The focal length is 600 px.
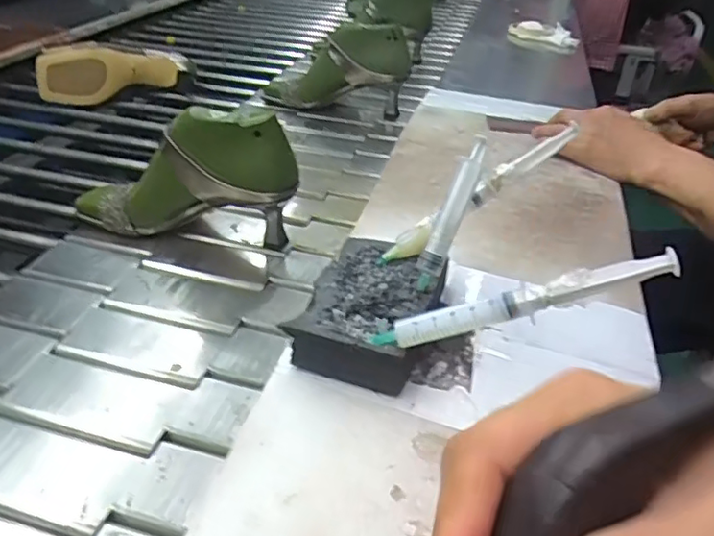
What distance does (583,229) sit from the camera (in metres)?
0.60

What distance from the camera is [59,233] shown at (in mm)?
624

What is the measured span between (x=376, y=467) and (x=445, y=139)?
50.1 cm

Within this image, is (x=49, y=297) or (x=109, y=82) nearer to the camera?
(x=49, y=297)

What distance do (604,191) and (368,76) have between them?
0.41 meters

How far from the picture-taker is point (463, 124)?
0.80m

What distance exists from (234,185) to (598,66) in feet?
6.61

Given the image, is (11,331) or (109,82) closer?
(11,331)

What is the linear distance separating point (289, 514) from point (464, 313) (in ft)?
0.47

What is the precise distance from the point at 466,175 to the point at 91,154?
57.2cm

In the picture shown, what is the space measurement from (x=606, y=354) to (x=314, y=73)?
0.67m

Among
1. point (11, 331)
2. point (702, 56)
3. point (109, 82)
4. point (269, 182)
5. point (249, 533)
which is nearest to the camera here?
point (249, 533)

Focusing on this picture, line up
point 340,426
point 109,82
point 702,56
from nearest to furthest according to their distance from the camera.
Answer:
1. point 340,426
2. point 109,82
3. point 702,56

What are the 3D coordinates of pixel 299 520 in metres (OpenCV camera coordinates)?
(-0.029, 0.128, 0.305)

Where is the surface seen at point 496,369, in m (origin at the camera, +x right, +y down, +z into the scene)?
(0.094, 0.068, 0.408)

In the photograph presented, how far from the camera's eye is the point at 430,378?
1.293 ft

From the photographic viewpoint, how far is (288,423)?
0.35 m

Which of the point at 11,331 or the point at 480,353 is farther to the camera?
the point at 11,331

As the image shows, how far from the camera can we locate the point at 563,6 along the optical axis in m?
1.99

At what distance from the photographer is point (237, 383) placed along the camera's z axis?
45.6 cm

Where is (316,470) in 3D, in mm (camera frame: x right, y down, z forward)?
(-22, 111, 330)

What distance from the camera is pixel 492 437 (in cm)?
17.6

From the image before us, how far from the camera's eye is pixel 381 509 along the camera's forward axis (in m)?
0.31
